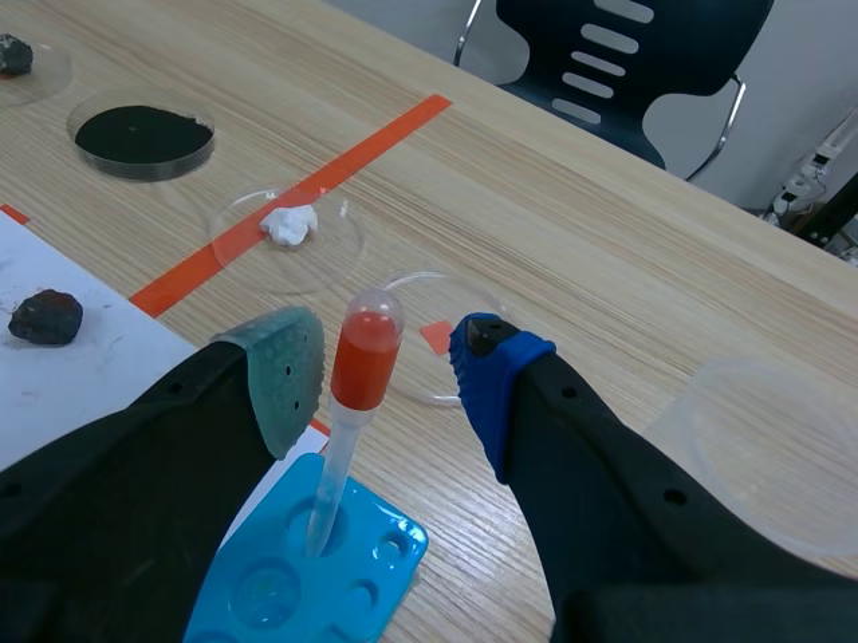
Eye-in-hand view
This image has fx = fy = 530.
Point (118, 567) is 165 millimetres above the work surface.
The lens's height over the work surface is 241 millimetres.
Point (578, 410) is 176 millimetres above the work surface.
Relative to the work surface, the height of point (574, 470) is 173 millimetres.
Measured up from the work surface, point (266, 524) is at 73 millimetres.
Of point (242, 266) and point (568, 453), point (242, 266) is lower.
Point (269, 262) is 0 millimetres above the work surface.
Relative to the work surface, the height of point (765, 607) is 198 millimetres.
